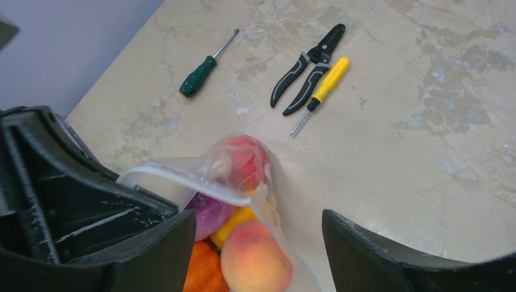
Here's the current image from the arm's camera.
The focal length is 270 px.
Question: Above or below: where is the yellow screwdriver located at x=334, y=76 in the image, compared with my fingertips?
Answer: Above

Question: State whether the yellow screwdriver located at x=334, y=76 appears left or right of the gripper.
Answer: Right

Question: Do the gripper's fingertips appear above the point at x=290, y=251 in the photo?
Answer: Yes

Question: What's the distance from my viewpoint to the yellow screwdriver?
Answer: ~399 mm

